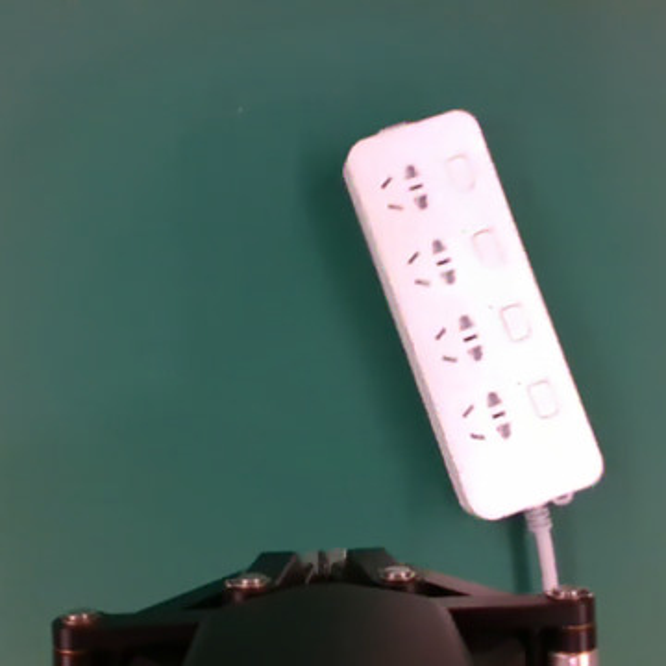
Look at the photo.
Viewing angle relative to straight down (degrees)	7
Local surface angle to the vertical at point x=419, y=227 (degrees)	89
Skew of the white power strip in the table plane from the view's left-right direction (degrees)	71
